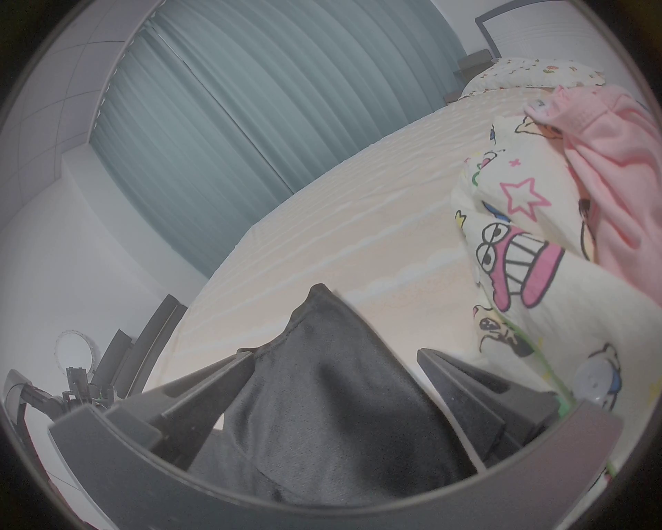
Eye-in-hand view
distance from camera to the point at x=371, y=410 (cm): 7.7
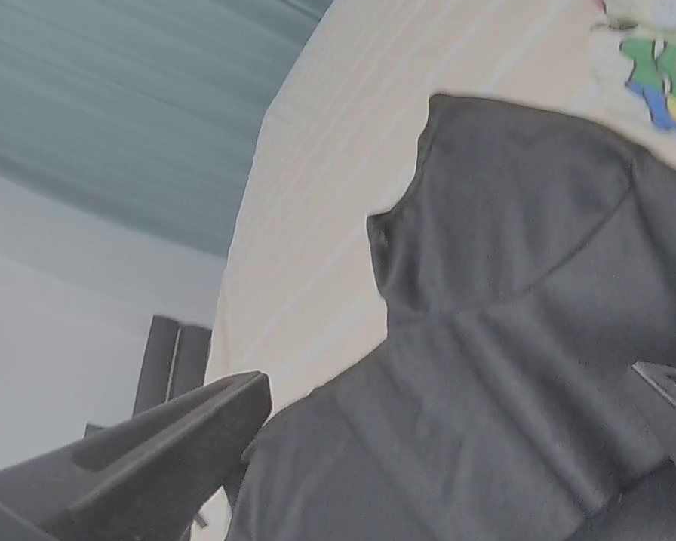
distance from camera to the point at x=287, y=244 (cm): 55.2
